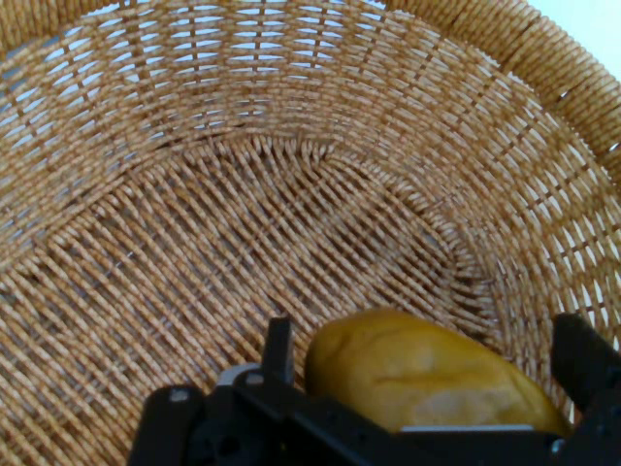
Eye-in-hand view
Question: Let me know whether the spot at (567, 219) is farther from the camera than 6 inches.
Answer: Yes

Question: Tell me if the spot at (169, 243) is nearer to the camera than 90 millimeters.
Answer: No

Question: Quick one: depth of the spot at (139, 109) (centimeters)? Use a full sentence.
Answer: The spot at (139, 109) has a depth from the camera of 23.3 centimeters.

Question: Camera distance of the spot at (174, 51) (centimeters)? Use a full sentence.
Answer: The spot at (174, 51) sits 22.7 centimeters from the camera.

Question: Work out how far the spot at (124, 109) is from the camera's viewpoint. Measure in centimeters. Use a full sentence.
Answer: The camera sees the spot at (124, 109) at a depth of 23.0 centimeters.

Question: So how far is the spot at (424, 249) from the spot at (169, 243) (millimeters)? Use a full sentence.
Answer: Between the spot at (424, 249) and the spot at (169, 243), the distance is 101 millimeters.

